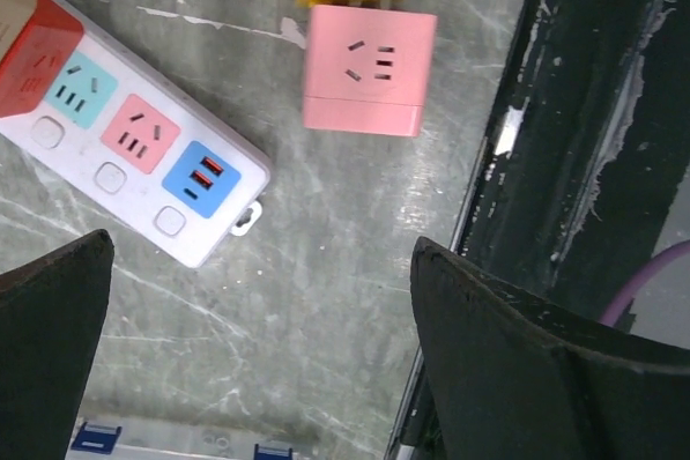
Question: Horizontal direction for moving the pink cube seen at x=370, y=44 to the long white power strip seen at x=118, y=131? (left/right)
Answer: left

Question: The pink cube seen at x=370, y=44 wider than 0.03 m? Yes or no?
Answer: yes

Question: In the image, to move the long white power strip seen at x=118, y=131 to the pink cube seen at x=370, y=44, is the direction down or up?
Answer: up

